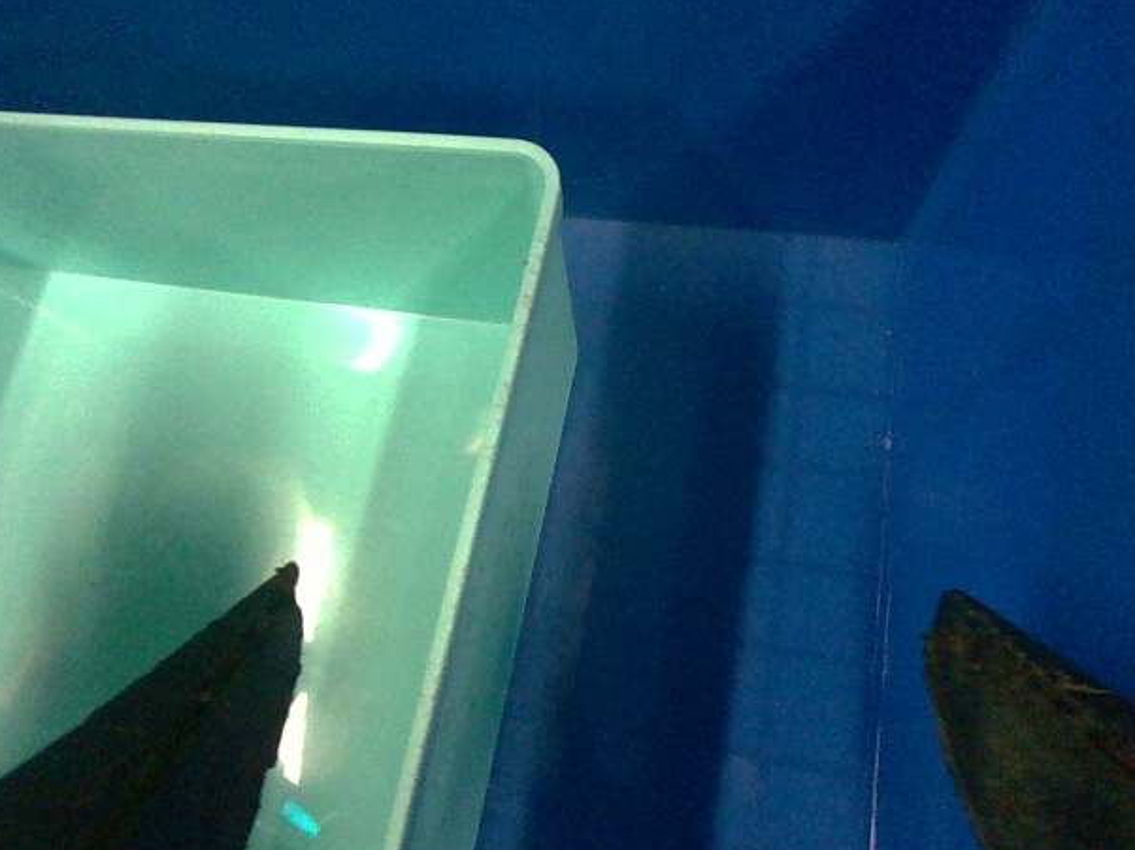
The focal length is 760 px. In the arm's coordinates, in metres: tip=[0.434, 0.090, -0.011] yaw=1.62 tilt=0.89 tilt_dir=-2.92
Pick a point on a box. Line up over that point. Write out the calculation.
Box: at (232, 351)
Spot straight below the gripper: (667, 662)
Gap right in the picture ≈ -0.167 m
Gap up in the picture ≈ 0.118 m
Picture right, in the arm's axes = (cos(yaw), sin(yaw)) = (cos(1.62), sin(1.62)) = (-0.049, 0.999)
Picture up, in the arm's axes = (-sin(yaw), cos(yaw)) = (-0.999, -0.049)
Move = gap right * picture right + gap up * picture up = -0.167 * (-0.049, 0.999) + 0.118 * (-0.999, -0.049) = (-0.110, -0.173) m
Target = tip + move = (0.434, 0.090) + (-0.110, -0.173) = (0.324, -0.083) m
Length of the move = sqrt((-0.110)^2 + (-0.173)^2) = 0.205 m
Lined up to begin with (within 0.02 m)? 0.205 >= 0.02, so no
